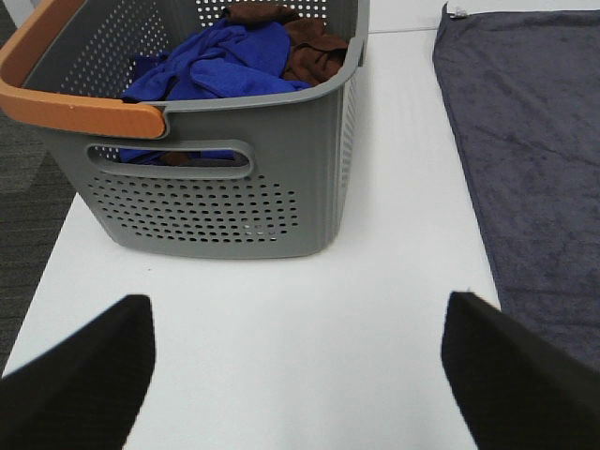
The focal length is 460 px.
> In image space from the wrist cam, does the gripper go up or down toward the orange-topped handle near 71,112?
Go up.
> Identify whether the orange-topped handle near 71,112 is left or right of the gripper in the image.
Pretty sure it's left.
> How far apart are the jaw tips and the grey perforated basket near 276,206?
25.1cm away.
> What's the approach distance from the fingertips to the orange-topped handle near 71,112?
It's 20.0cm.
